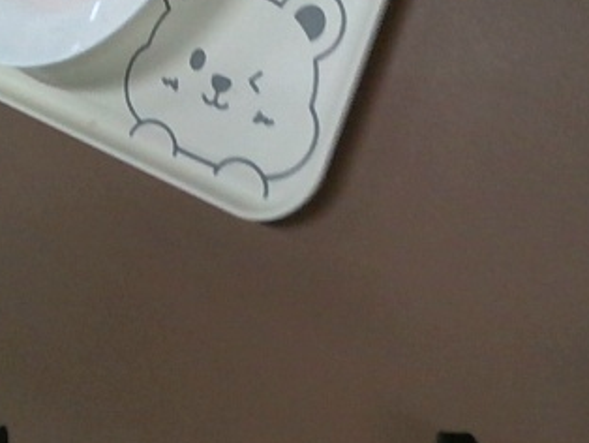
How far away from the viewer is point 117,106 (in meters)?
0.381

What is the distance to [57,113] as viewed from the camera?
1.310 ft

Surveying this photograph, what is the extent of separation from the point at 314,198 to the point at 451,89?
7.9 cm

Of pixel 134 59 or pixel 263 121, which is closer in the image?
pixel 263 121

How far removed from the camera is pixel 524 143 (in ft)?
0.967

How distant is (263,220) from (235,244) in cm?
2.0

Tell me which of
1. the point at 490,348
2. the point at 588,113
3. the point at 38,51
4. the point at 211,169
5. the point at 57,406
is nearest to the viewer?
the point at 588,113

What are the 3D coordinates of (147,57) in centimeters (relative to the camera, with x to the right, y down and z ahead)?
(-7.6, -8.5, 37.1)

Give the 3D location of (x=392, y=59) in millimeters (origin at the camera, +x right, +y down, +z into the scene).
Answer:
(43, -71, 317)

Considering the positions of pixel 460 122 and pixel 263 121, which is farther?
pixel 263 121

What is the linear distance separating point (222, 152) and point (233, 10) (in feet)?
0.228

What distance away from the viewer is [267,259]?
34.9 cm

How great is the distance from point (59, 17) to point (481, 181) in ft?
0.807

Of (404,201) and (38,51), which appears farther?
(38,51)

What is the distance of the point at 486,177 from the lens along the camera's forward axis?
0.990ft

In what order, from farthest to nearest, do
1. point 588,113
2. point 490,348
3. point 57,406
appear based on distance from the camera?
point 57,406
point 490,348
point 588,113

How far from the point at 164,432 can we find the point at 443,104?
21.8 cm

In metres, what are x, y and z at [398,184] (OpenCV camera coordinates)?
(0.045, -0.016, 0.319)

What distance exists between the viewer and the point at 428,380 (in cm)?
31.7

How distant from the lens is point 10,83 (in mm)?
416

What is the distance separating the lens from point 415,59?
0.313 meters

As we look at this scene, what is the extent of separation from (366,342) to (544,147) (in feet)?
0.373

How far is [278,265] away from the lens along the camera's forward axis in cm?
34.6
